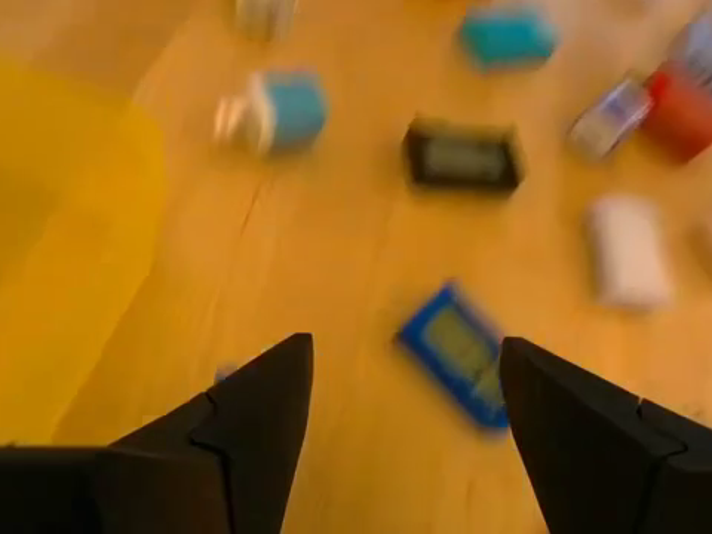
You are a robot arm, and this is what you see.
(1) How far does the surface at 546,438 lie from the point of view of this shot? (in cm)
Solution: 8 cm
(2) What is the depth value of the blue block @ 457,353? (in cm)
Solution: 21 cm
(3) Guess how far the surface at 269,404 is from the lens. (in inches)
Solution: 3 in
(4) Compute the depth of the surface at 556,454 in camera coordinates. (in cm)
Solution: 8 cm
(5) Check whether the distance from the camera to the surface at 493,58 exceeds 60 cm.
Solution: nope
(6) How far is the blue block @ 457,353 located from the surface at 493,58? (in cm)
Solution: 21 cm
